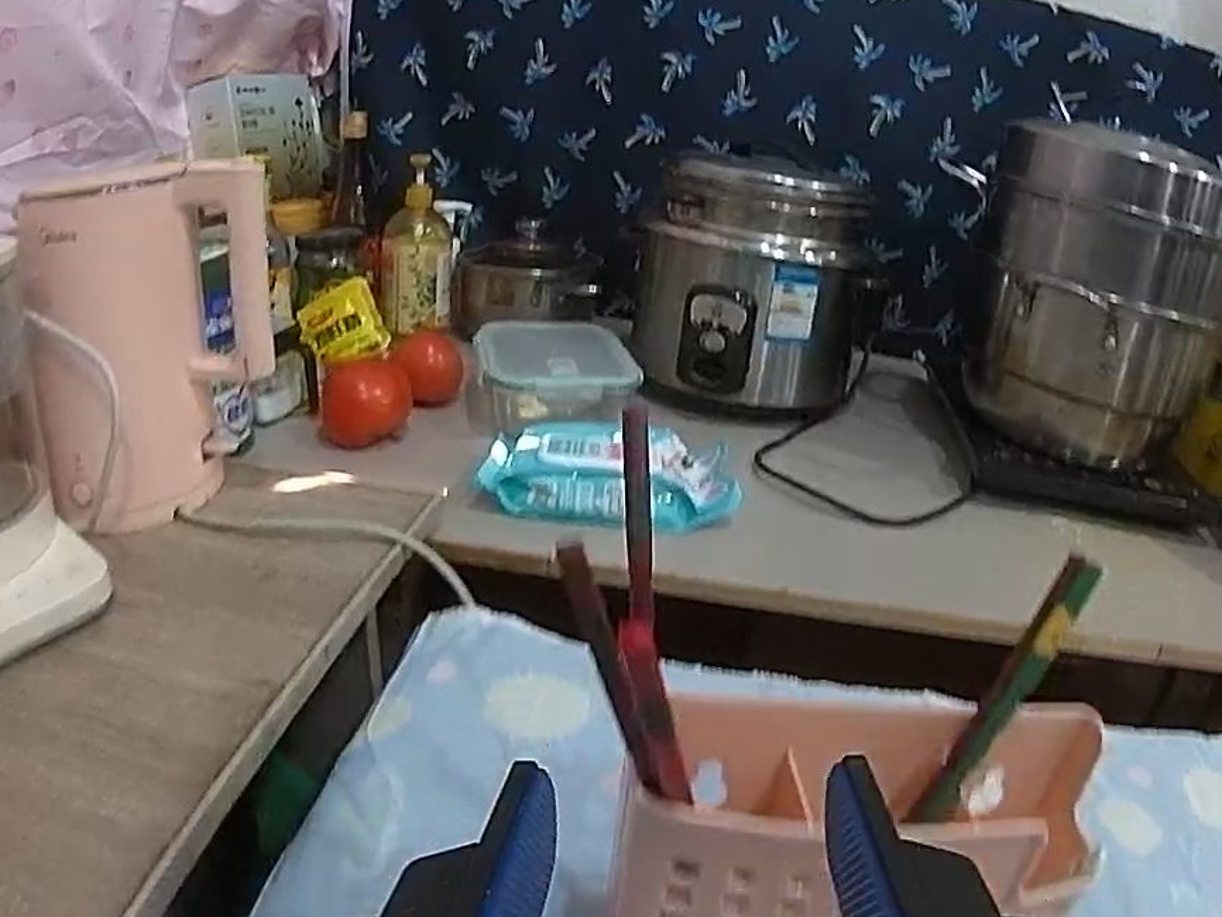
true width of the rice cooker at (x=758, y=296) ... 9.6 in
